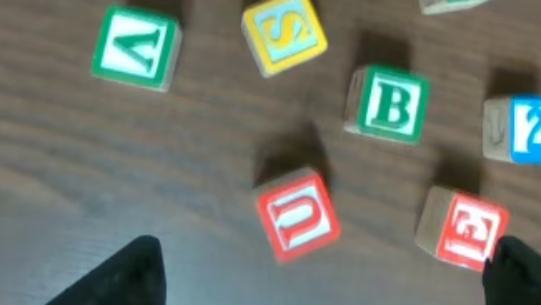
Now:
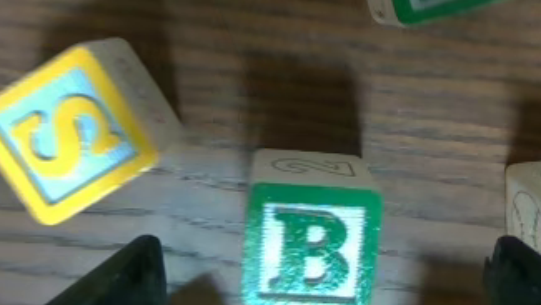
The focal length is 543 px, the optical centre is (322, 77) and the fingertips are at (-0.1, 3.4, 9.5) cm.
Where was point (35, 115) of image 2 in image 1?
[272, 18]
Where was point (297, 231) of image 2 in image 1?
[388, 95]
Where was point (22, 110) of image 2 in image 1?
[267, 15]
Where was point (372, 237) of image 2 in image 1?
[422, 104]
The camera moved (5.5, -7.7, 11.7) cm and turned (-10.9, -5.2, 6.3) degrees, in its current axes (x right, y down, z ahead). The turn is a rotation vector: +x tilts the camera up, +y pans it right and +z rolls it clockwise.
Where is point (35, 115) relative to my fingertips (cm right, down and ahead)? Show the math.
Same point in image 1: (272, 18)
Lens distortion: small
Corrected for the turn = (272, 18) rotated by (10.9, 5.2, -6.3) degrees = (308, -86)
Parallax in x = 308 - 35 = 273 px
Pixels from centre = 308 - 322 = -14 px
Depth = (focal length × move right - pixels from centre × move ahead) / parallax = (543 × 5.5 - (-14) × 11.7) / 273 = (2986.5 - (-163.8)) / 273 = 3150.3 / 273 = 11.5 cm
Right of the camera = (x - centre x) × depth / focal length = (35 - 322) × 11.5 / 543 = -6.1 cm
Down from the camera = (y - centre y) × depth / focal length = (115 - 77) × 11.5 / 543 = 0.8 cm
From the fingertips = (right, down, depth) - fingertips = (-6.1, 0.8, 11.5) - (-0.1, 3.4, 9.5) = (-6.0, -2.6, 2.0) cm
Is that point where the fingertips would close? no
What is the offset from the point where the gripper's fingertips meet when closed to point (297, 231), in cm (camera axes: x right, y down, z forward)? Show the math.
Same point in image 1: (388, 95)
Lens distortion: small
Corrected for the turn = (388, 95) rotated by (10.9, 5.2, -6.3) degrees = (436, -20)
Parallax in y = -20 - 231 = -251 px
Pixels from centre = -20 - 77 = -97 px
Depth = (focal length × move down - pixels from centre × move ahead) / parallax = (543 × (-7.7) - (-97) × 11.7) / (-251) = (-4181.1 - (-1134.9)) / (-251) = -3046.2 / (-251) = 12.1 cm
Right of the camera = (x - centre x) × depth / focal length = (297 - 322) × 12.1 / 543 = -0.6 cm
Down from the camera = (y - centre y) × depth / focal length = (231 - 77) × 12.1 / 543 = 3.4 cm
From the fingertips = (right, down, depth) - fingertips = (-0.6, 3.4, 12.1) - (-0.1, 3.4, 9.5) = (-0.5, 0.0, 2.6) cm
Is that point where the fingertips would close? no
